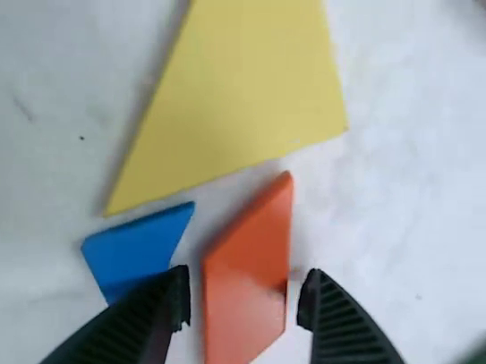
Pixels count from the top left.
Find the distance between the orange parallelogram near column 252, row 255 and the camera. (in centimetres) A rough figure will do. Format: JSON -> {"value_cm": 11}
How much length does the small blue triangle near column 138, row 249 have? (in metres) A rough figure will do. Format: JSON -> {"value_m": 0.03}
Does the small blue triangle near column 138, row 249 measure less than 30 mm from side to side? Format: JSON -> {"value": true}
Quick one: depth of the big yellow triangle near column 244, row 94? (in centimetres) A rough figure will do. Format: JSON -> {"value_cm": 10}
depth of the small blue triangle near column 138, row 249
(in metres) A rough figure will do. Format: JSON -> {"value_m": 0.11}
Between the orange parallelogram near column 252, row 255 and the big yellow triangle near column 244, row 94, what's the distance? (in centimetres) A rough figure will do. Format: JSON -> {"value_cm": 4}
